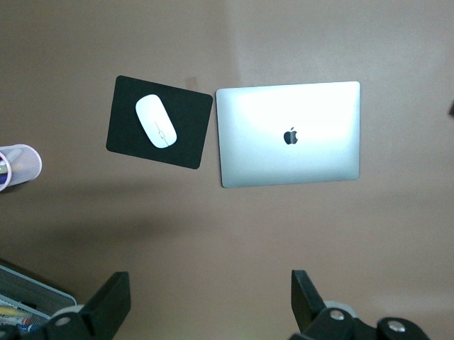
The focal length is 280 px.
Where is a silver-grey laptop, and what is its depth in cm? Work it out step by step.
Location: (286, 134)
Opposite edges: (219, 138), (359, 130)
Size in the image = √((359 - 219)² + (138 - 130)²) = 140 px
Real size ≈ 30.2 cm
Depth = focal length × real size / size in the image = 280 × 30.2 / 140 = 60.4 cm
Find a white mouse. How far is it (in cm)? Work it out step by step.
Location: (152, 113)
Opposite edges: (143, 97), (168, 146)
Size in the image = √((168 - 143)² + (146 - 97)²) = 55 px
Real size ≈ 11.2 cm
Depth = focal length × real size / size in the image = 280 × 11.2 / 55 = 57.0 cm
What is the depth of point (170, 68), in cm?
56.9
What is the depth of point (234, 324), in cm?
66.4
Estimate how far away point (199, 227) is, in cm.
62.4
